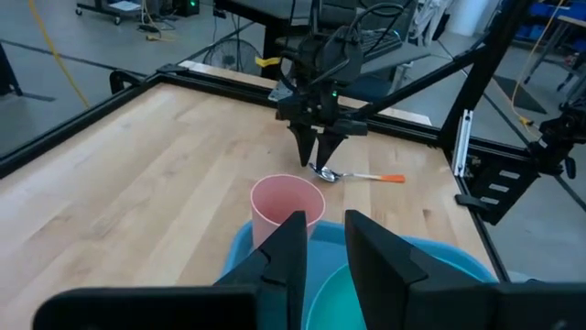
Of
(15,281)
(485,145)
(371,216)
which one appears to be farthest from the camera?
(485,145)

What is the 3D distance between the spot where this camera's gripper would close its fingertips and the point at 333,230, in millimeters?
305

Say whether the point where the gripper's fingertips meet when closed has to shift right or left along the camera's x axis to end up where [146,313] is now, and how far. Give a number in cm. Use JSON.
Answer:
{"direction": "left", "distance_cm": 2.8}

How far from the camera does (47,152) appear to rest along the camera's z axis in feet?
1.514

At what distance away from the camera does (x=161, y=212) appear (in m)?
0.406

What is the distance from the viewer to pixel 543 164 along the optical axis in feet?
2.230

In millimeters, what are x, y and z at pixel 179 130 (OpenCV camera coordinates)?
(-226, -73, 574)

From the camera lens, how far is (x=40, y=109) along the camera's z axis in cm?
193.2

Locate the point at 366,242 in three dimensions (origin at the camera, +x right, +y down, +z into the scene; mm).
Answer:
(19, 20, 80)

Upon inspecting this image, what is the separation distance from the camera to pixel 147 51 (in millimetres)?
3033

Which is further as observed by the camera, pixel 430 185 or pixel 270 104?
pixel 270 104

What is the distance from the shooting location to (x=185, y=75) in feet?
2.490

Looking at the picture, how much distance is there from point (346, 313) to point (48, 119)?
2287 mm

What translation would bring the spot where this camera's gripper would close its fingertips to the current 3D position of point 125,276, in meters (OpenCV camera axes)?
(-0.198, 0.100, 0.216)

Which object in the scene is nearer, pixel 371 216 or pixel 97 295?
pixel 97 295

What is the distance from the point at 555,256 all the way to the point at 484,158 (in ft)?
4.828

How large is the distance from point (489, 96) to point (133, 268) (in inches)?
157.56

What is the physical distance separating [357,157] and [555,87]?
5.001m

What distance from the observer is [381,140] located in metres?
0.683

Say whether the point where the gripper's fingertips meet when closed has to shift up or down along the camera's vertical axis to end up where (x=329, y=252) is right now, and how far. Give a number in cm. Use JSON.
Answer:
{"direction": "down", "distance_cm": 9.4}

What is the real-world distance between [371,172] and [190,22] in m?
4.422

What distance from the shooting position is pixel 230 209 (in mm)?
433

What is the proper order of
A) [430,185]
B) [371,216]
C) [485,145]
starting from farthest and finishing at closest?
1. [485,145]
2. [430,185]
3. [371,216]

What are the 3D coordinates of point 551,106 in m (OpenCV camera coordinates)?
(2.976, -0.716, 3.405)

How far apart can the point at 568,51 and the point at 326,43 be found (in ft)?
17.973

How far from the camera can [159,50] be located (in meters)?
3.109

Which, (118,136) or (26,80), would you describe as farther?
(26,80)
